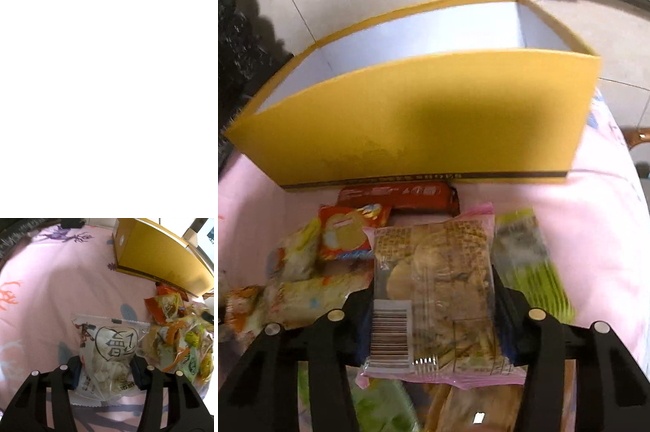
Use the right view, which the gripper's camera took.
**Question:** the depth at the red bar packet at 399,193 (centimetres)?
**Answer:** It's roughly 18.8 cm from the lens.

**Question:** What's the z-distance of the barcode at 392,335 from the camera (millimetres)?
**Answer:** Maybe 85 mm.

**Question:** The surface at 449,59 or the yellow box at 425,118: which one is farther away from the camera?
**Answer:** I think the yellow box at 425,118.

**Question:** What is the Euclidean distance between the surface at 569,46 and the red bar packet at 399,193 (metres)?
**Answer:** It comes to 0.189 m.

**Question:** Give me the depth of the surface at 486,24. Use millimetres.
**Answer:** It's 231 mm away.

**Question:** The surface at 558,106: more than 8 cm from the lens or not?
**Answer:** Yep.

